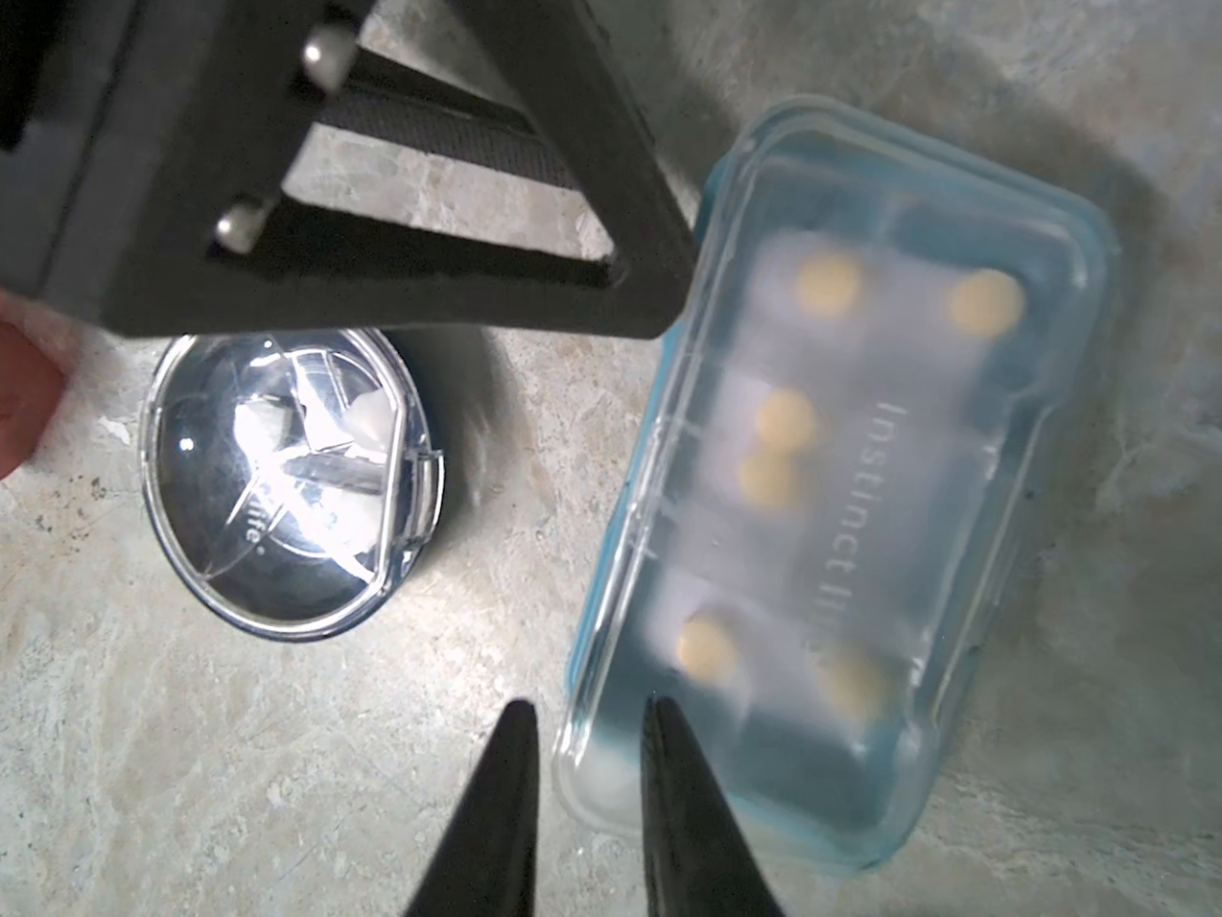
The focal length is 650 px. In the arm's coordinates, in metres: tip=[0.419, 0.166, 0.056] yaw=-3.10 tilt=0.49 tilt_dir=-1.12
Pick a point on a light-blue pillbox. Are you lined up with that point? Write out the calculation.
Light-blue pillbox: at (834, 494)
Spot straight below the gripper: (616, 626)
Error right in the picture ~ 0.041 m
Error up in the picture ~ 0.027 m
Picture right, in the arm's axes = (cos(yaw), sin(yaw)) = (cos(-3.10), sin(-3.10)) = (-0.999, -0.042)
Picture up, in the arm's axes = (-sin(yaw), cos(yaw)) = (0.042, -0.999)
Move = error right * picture right + error up * picture up = 0.041 * (-0.999, -0.042) + 0.027 * (0.042, -0.999) = (-0.040, -0.029) m
Goal = tip + move = (0.419, 0.166) + (-0.040, -0.029) = (0.379, 0.137) m
Distance to move = sqrt((-0.040)**2 + (-0.029)**2) = 0.049 m
Lined up (within 0.02 m)? 0.049 >= 0.02, so no
